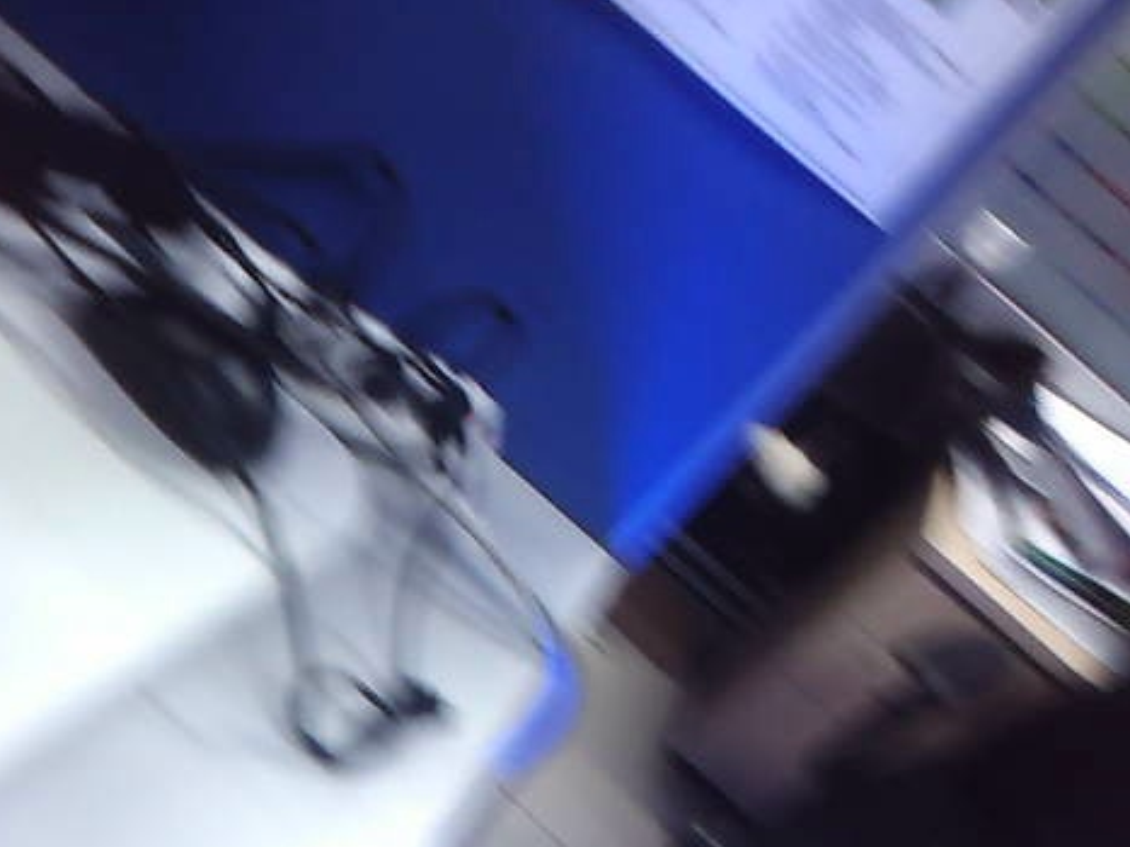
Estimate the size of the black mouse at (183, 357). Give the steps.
Actual span ≈ 9.4 cm
Endpoints: (120, 294), (270, 444)
Apparent span = √((270 - 120)² + (444 - 294)²) = 212 px
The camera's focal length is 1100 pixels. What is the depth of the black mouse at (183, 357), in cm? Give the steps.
Distance from the camera = focal length · actual span / apparent span = 1100 · 9.4 / 212 = 48.8 cm
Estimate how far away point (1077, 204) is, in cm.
164.9
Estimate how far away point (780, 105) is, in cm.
56.2
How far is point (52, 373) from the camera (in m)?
0.456
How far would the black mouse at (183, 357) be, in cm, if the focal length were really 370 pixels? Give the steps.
Distance from the camera = focal length · actual span / apparent span = 370 · 9.4 / 212 = 16.4 cm
